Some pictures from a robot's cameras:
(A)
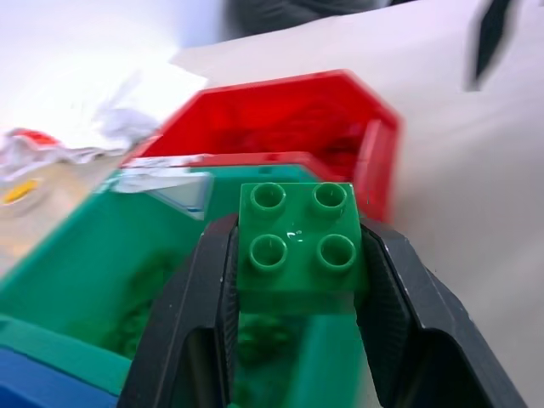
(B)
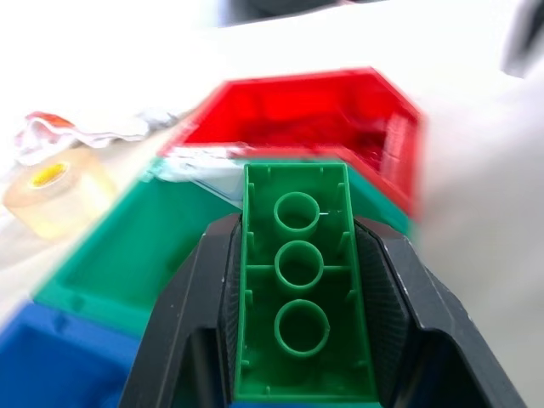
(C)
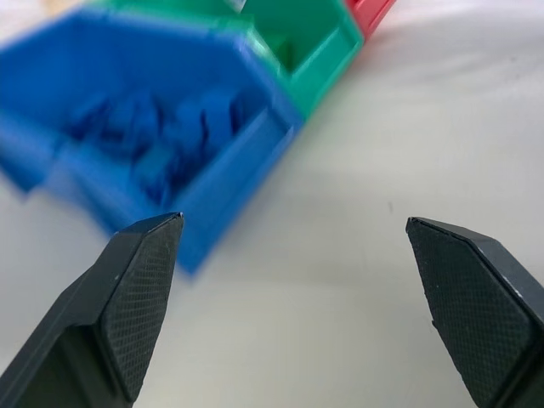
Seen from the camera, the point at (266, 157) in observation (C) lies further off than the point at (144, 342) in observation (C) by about 12.0 cm.
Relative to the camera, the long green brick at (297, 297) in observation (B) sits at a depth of 7.8 cm.
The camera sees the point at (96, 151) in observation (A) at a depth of 50.7 cm.
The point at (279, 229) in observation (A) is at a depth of 8.7 cm.
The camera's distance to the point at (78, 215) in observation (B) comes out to 33.4 cm.
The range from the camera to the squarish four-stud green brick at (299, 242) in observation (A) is 8.4 cm.
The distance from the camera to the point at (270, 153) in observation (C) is 19.4 cm.
